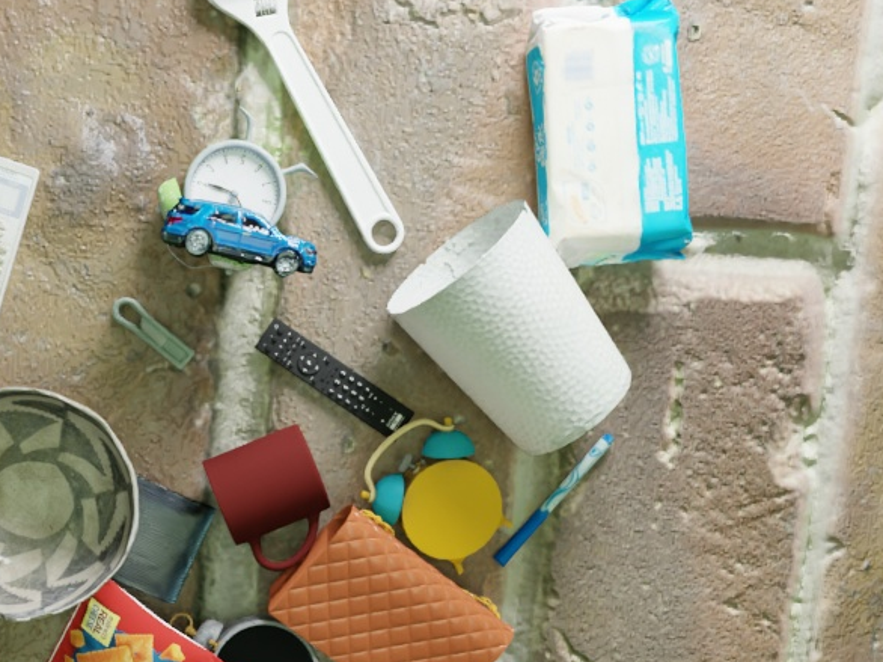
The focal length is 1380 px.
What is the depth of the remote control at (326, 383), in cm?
112.9
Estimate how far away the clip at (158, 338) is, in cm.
110.4
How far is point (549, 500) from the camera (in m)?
1.151
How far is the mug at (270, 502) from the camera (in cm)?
110.5
